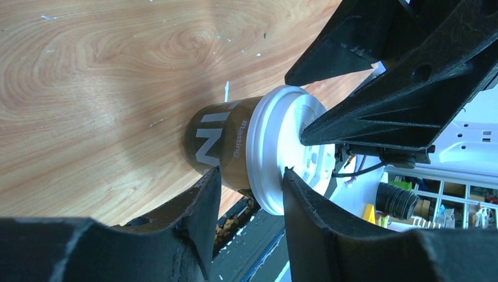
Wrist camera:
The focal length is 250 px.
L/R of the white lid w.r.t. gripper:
Right
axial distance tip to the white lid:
32 millimetres
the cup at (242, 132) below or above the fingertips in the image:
Above
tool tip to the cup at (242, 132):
26 millimetres
